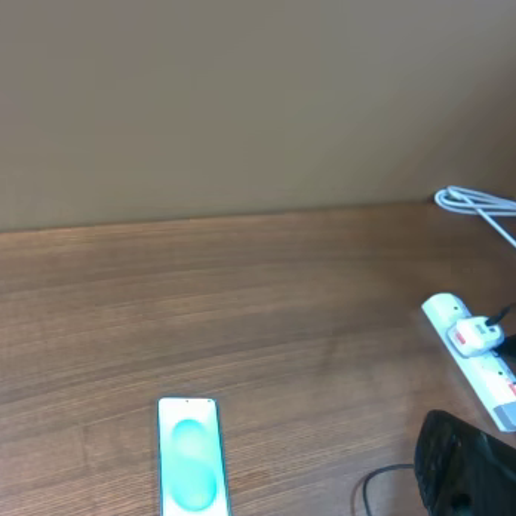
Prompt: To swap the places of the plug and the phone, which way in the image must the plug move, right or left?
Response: left

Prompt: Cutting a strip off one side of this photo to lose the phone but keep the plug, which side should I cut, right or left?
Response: left

